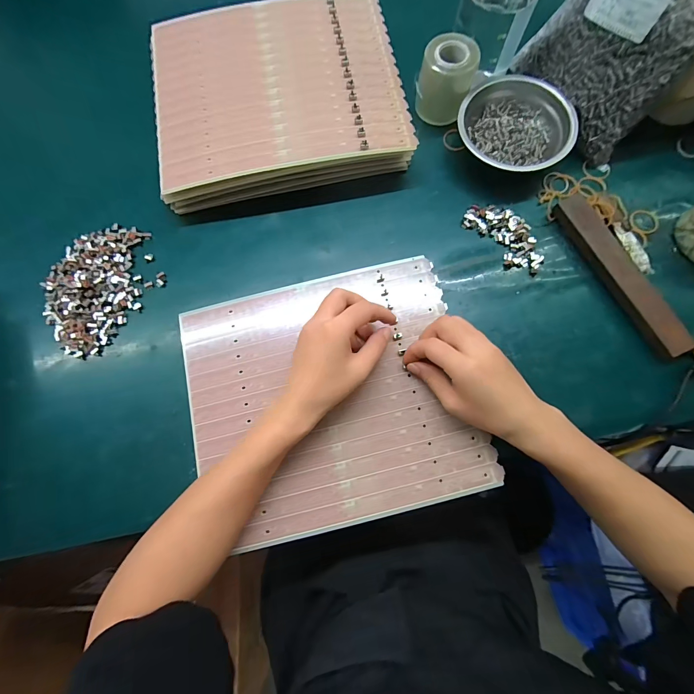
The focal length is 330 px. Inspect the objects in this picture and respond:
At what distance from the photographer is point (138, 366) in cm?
35.8

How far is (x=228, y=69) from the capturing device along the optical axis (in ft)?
1.278

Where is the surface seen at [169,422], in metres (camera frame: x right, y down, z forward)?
(-0.184, 0.078, 0.342)

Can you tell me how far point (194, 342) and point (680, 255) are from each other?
549 mm

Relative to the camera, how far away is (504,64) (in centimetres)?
43.1

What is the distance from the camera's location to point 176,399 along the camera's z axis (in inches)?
13.69

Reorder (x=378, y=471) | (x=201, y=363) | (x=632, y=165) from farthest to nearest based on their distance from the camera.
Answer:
(x=632, y=165)
(x=201, y=363)
(x=378, y=471)

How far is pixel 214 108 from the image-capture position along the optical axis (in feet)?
1.237

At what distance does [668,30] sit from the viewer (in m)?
0.312

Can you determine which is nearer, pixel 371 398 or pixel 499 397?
pixel 499 397

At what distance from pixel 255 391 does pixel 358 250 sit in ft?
0.632

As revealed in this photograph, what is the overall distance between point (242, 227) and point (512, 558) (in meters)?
0.563

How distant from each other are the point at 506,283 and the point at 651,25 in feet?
0.859

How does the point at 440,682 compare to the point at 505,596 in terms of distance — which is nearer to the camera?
the point at 440,682

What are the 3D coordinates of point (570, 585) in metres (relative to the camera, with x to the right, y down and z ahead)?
(0.565, 0.602, 0.832)

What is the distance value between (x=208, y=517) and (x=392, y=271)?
29.4 cm

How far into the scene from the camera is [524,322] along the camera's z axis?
0.352m

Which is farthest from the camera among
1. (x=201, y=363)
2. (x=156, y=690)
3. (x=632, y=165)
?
(x=632, y=165)

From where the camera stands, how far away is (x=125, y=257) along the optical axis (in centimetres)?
38.7

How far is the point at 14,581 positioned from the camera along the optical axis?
59.3 cm

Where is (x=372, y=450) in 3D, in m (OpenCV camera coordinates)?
(0.025, 0.101, 0.322)

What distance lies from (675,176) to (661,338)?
0.227 metres

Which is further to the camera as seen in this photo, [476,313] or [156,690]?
[476,313]
